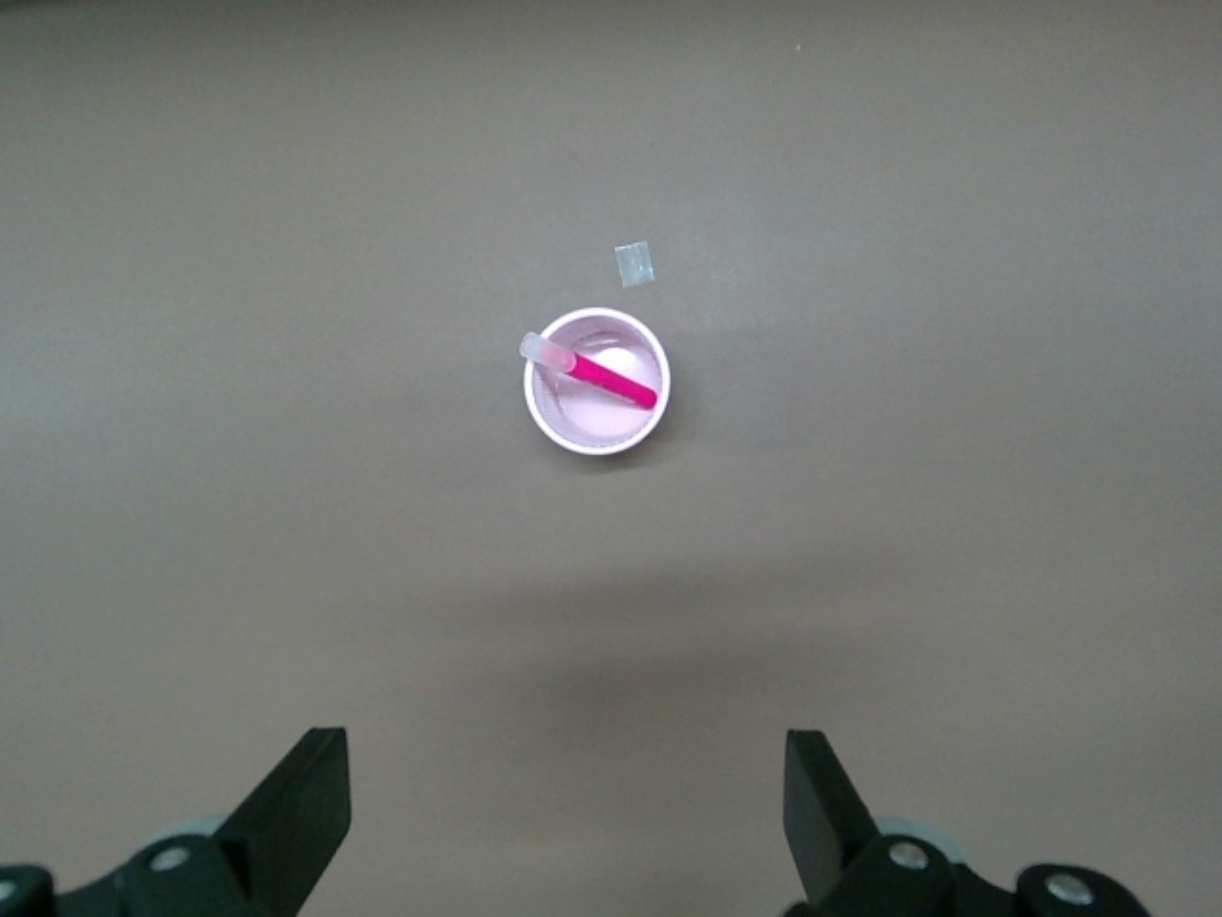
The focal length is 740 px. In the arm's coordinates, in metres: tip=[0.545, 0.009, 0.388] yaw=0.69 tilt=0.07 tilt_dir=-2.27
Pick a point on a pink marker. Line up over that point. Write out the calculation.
Pink marker: pixel (590, 373)
Spot straight below the gripper: (637, 499)
Gap right in the image ≈ -0.026 m
Gap up in the image ≈ 0.091 m
Image right, in the arm's axes = (cos(yaw), sin(yaw)) = (cos(0.69), sin(0.69)) = (0.771, 0.637)
Image up, in the arm's axes = (-sin(yaw), cos(yaw)) = (-0.637, 0.771)
Move = gap right × image right + gap up × image up = -0.026 × (0.771, 0.637) + 0.091 × (-0.637, 0.771) = (-0.078, 0.054) m
Target = tip + move = (0.545, 0.009) + (-0.078, 0.054) = (0.467, 0.063) m
Distance to move = √((-0.078)² + 0.054²) = 0.095 m
Lined up before moving (within 0.02 m)? 0.095 ≥ 0.02, so no
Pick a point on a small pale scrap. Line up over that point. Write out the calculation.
Small pale scrap: pixel (634, 264)
Spot straight below the gripper: (637, 499)
Gap right in the image ≈ 0.000 m
Gap up in the image ≈ 0.170 m
Image right, in the arm's axes = (cos(yaw), sin(yaw)) = (cos(0.69), sin(0.69)) = (0.771, 0.637)
Image up, in the arm's axes = (-sin(yaw), cos(yaw)) = (-0.637, 0.771)
Move = gap right × image right + gap up × image up = 0.000 × (0.771, 0.637) + 0.170 × (-0.637, 0.771) = (-0.108, 0.131) m
Target = tip + move = (0.545, 0.009) + (-0.108, 0.131) = (0.437, 0.140) m
Distance to move = √((-0.108)² + 0.131²) = 0.170 m
Lined up before moving (within 0.02 m)? 0.170 ≥ 0.02, so no
